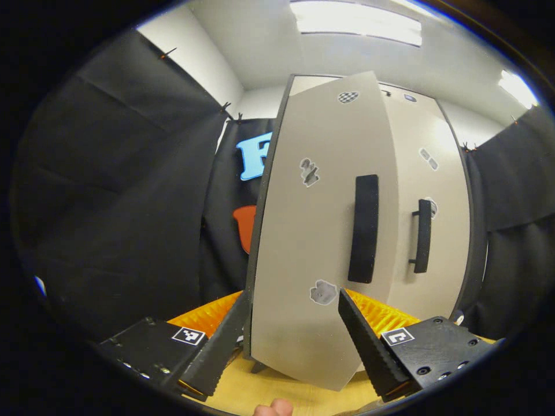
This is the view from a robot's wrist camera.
[request] Guess how far the surface at (189, 222) is from the lens. (in inches) Number only.
[reply] 37.1
[request] Guess how far the surface at (170, 323) is from the lens. (in inches) Number only.
[reply] 2.9
[request] So how far away from us is the surface at (263, 74) in this picture? (in inches) Number only.
[reply] 72.6
[request] distance from camera to the surface at (228, 80)? (in inches) Number only.
[reply] 69.3
[request] How far does the surface at (192, 150) lie from the point of view of this shot? (in inches) Number only.
[reply] 36.9
